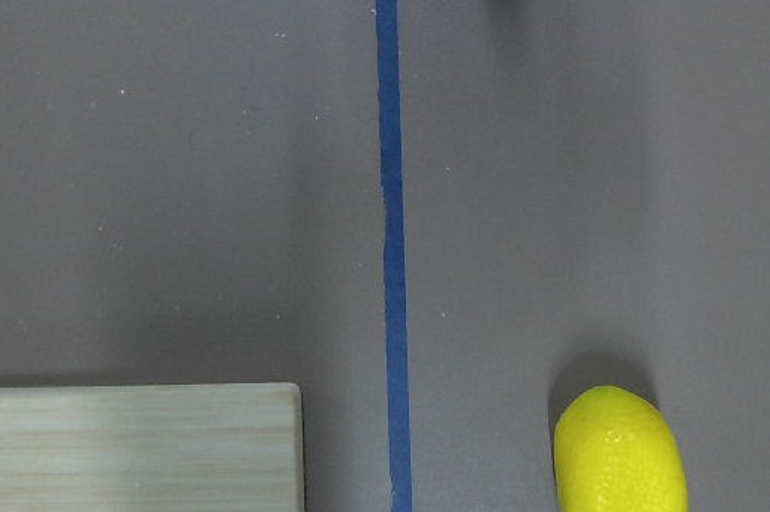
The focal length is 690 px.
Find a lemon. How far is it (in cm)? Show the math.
Position in the image: (619, 473)
Edges: (557, 494), (686, 480)
Size in the image = sqrt((686 - 557)^2 + (494 - 480)^2) = 130 px
Actual size: about 5.4 cm
Distance from the camera = focal length * actual size / size in the image = 690 * 5.4 / 130 = 28.7 cm
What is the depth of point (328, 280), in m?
0.33
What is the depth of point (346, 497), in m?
0.33
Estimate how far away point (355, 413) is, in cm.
32.7
